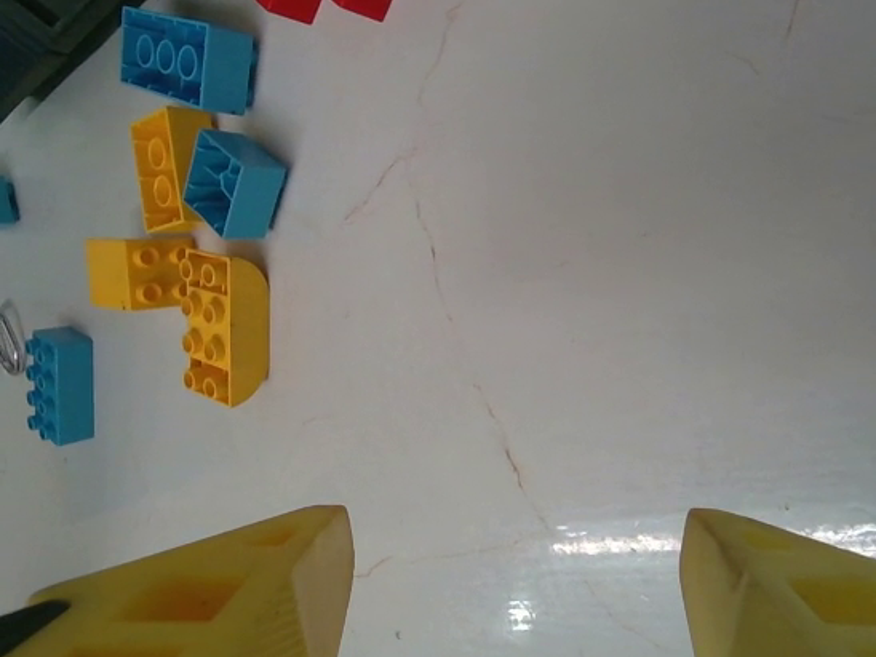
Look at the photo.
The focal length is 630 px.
Q: Would turning the camera right reduce the error in centring the yellow brick located at (x=133, y=272)?
A: no
Q: A horizontal line sweeps up the photo from the bottom edge. Which of the yellow brick located at (x=133, y=272) or the small blue brick located at (x=61, y=405) does it touch first?
A: the small blue brick
